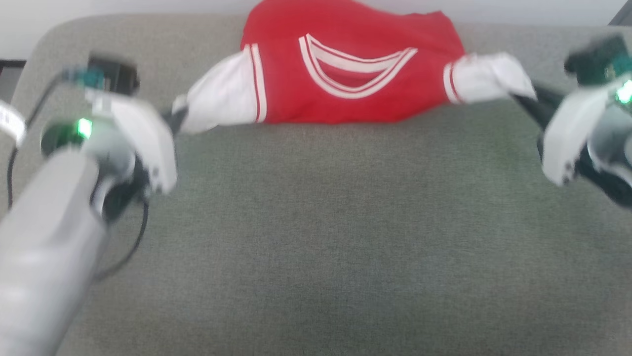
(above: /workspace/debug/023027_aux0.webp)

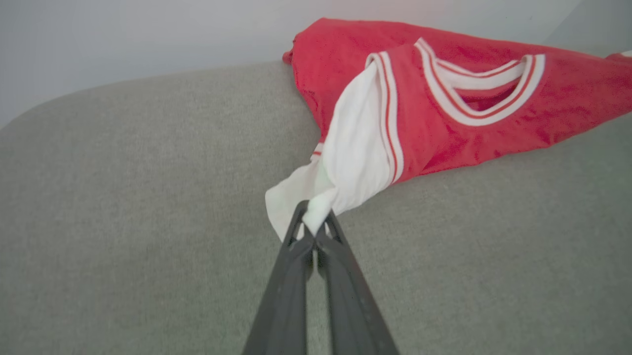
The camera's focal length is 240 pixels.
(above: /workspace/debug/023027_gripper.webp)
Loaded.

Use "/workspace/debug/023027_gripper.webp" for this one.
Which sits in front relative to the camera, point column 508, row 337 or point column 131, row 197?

Point column 508, row 337

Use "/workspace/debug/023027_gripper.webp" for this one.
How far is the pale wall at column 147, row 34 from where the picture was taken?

0.324 meters

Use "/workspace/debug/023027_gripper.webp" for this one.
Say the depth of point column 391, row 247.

0.209 meters

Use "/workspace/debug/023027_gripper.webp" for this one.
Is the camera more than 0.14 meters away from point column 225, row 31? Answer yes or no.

Yes

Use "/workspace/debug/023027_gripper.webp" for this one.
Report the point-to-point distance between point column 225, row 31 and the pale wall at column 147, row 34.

0.103 meters

